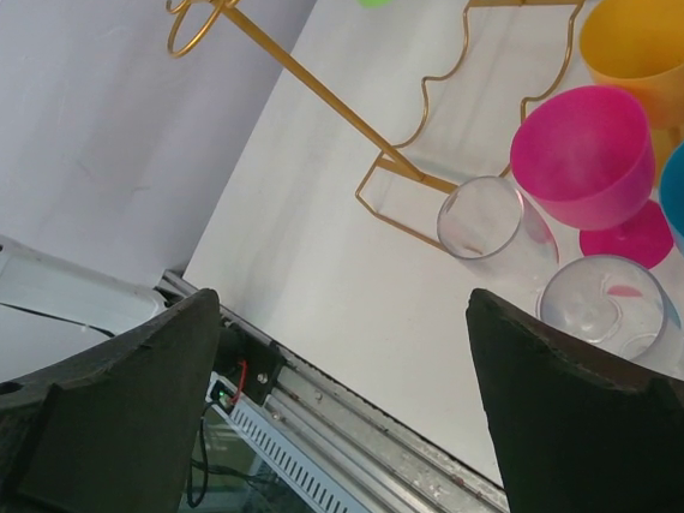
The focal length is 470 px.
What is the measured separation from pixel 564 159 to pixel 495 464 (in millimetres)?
269

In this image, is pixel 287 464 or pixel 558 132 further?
pixel 287 464

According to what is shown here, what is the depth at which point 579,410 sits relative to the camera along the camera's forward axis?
7.9 cm

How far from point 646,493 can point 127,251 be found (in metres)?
0.913

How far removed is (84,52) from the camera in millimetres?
734

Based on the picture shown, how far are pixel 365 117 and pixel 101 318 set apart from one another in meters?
0.444

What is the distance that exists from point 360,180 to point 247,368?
0.304m

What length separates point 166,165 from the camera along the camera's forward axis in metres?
0.867

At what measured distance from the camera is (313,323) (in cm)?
61.6

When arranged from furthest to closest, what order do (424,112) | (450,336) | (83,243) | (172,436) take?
(83,243) → (424,112) → (450,336) → (172,436)

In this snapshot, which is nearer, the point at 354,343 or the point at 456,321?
the point at 456,321

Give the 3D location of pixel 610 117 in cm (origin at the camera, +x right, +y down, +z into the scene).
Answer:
(17.8, -9.2, 30.3)

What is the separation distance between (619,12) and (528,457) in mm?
342

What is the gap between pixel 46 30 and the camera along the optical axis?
695 mm

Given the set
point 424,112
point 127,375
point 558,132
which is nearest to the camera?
point 127,375

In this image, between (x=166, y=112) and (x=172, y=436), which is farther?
(x=166, y=112)

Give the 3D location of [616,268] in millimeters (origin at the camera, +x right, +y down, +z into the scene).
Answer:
(126, 5, 212)

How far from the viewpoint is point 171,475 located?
4.27 inches

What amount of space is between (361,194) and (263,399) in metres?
0.303

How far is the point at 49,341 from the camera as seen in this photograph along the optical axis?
2.677 feet

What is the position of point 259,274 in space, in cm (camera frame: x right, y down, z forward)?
(-12.6, 2.7, 72.4)

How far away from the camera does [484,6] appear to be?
0.615 meters

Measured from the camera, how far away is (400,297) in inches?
21.36
